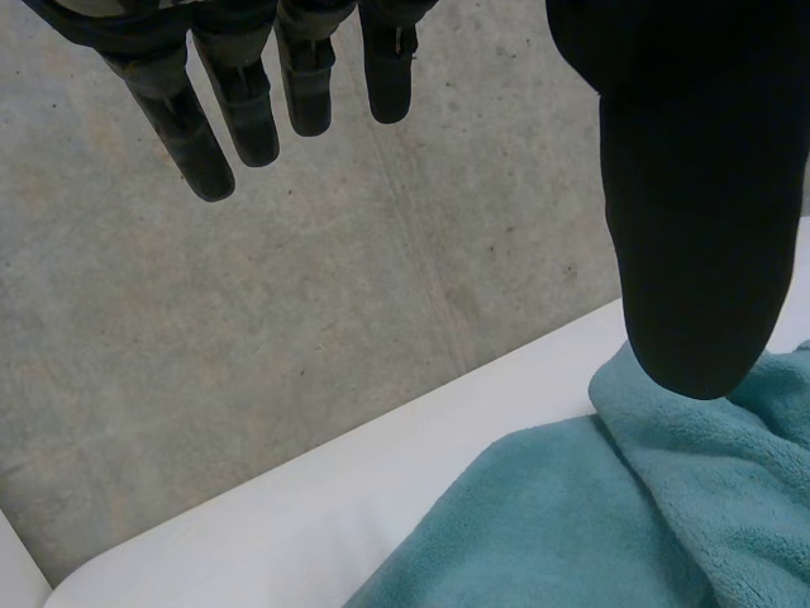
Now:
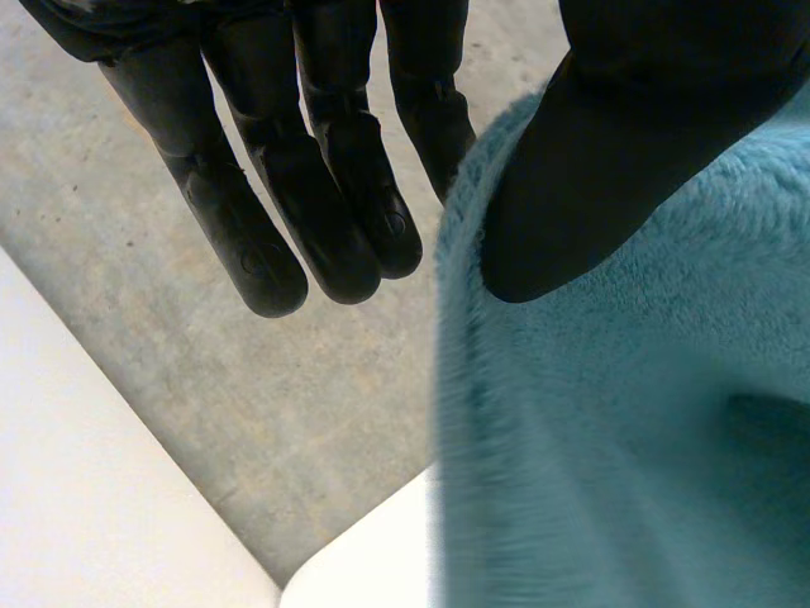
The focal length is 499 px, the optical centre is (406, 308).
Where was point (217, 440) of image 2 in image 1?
[13, 405]
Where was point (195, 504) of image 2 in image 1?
out of view
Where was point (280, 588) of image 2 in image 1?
[51, 585]
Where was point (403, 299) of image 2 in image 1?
[273, 296]
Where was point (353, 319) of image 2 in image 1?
[213, 305]
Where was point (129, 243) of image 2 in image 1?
out of view
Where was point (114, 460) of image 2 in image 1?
out of view
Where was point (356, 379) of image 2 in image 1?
[200, 369]
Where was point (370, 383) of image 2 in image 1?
[215, 376]
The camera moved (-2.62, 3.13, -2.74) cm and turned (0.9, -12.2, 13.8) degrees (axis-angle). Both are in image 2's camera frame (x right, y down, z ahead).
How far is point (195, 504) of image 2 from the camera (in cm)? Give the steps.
In image 1: out of view, so can't triangulate
Depth ≈ 60.8 cm
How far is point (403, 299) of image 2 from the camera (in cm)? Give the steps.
In image 1: (273, 296)
Lens distortion: small
Corrected for the turn = (273, 296) rotated by (-0.9, 12.2, -13.8) degrees = (383, 323)
Parallax in y = 323 − 299 = 24 px
Pixels from centre = 323 − 308 = 15 px
Depth = (focal length × move down − pixels from centre × move ahead) / parallax = (499 × 3.13 − 15 × (-2.74)) / 24 = (1561.87 − (-41.1)) / 24 = 1602.97 / 24 = 66.8 cm
